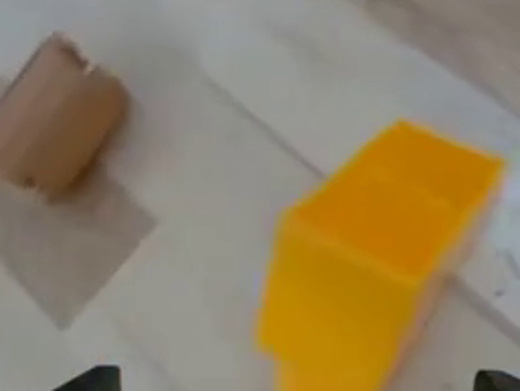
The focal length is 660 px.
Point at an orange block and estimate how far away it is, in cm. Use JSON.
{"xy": [369, 262], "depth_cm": 13.6}
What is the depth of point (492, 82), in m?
0.181
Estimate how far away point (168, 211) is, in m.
0.204
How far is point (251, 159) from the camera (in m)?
0.199
